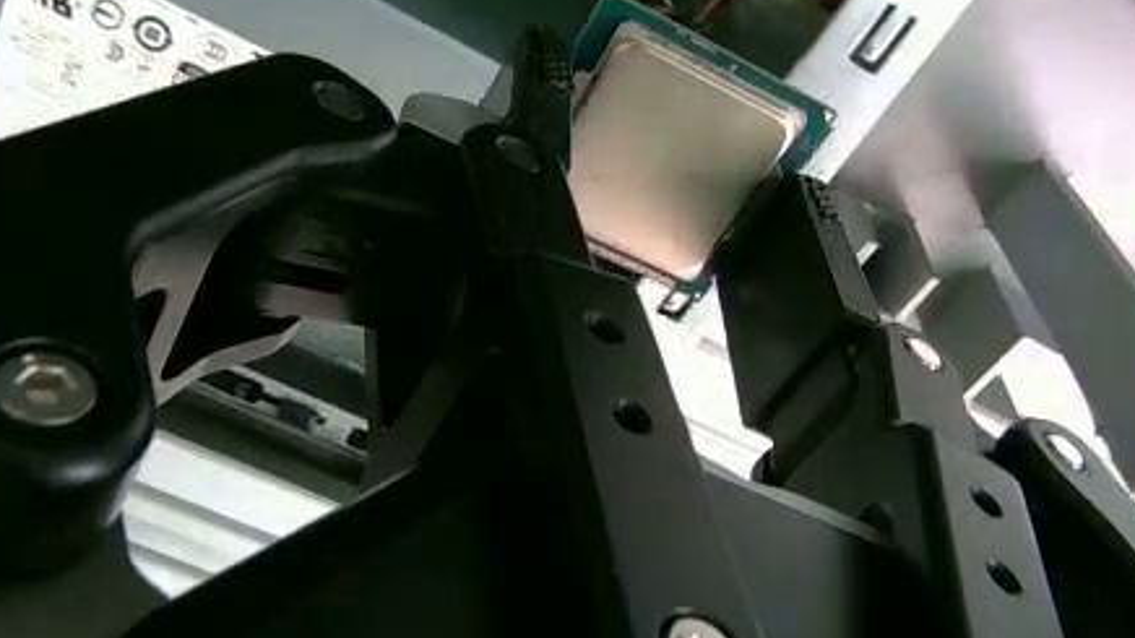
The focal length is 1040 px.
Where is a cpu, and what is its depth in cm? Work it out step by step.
Position in the image: (678, 152)
Endpoints: (612, 251), (721, 50)
Size in the image = √((721 − 612)² + (251 − 50)²) = 229 px
Actual size ≈ 3.3 cm
Depth = focal length × actual size ÷ size in the image = 1040 × 3.3 ÷ 229 = 15.0 cm
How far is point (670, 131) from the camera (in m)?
0.144
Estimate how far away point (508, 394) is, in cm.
8.4
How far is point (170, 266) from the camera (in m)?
0.084
